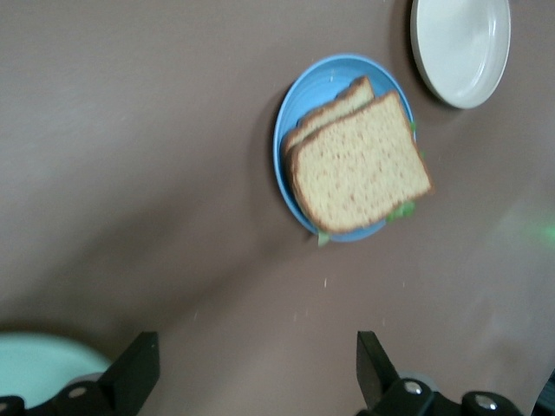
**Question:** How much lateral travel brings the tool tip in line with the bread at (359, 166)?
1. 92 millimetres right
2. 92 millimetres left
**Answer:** 1. 92 millimetres right

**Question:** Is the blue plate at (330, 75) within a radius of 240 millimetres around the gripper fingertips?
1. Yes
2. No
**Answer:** 2. No

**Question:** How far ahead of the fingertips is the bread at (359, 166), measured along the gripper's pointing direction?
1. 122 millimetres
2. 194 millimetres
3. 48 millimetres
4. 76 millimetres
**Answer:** 2. 194 millimetres

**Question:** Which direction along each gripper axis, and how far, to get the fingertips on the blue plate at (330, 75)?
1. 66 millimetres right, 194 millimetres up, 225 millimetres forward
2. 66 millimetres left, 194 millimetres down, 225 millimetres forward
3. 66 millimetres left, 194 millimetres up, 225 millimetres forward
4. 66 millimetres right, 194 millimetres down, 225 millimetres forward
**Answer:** 1. 66 millimetres right, 194 millimetres up, 225 millimetres forward

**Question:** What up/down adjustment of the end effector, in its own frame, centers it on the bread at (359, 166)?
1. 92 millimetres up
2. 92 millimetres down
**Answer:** 1. 92 millimetres up

